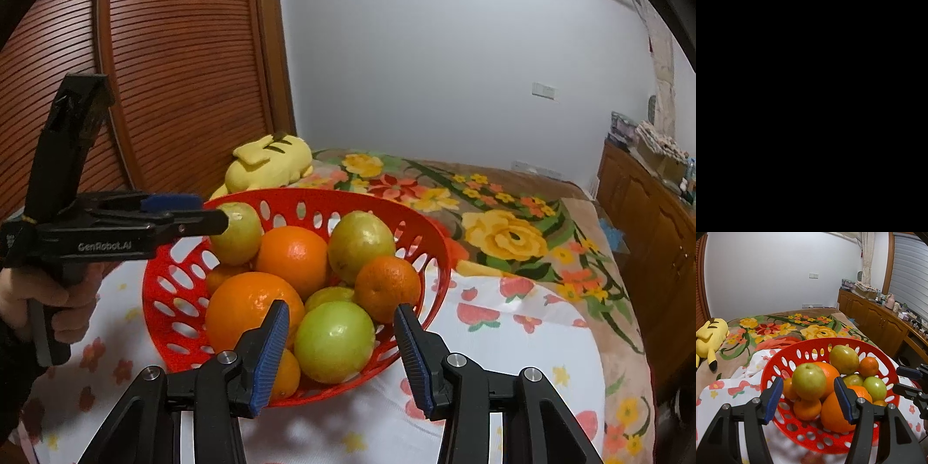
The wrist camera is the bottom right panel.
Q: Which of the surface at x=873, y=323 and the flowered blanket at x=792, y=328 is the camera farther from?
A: the surface at x=873, y=323
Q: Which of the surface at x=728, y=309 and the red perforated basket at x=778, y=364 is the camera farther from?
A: the surface at x=728, y=309
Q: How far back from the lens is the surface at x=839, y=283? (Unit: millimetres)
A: 1884 millimetres
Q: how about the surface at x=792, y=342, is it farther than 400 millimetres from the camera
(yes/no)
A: yes
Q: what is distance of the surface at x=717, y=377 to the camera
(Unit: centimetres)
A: 43.4 centimetres
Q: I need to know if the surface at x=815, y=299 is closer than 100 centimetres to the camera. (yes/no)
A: no
